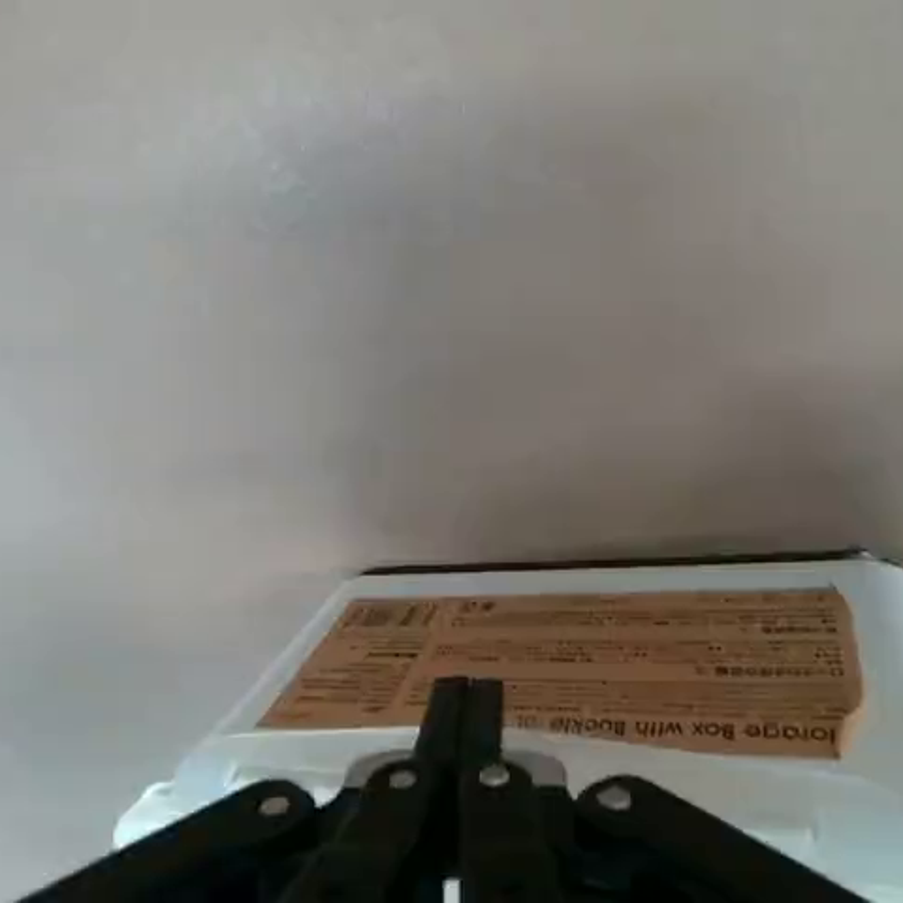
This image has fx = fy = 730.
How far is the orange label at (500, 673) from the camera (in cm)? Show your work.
True span ≈ 15.1 cm
Edge pixels: (298, 673), (858, 673)
Span in the image = 858 − 298 = 560 px
Distance = focal length × true span / span in the image = 730 × 15.1 / 560 = 19.7 cm
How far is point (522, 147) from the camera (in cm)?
18.6
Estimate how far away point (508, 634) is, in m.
0.21
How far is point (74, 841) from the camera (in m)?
0.47
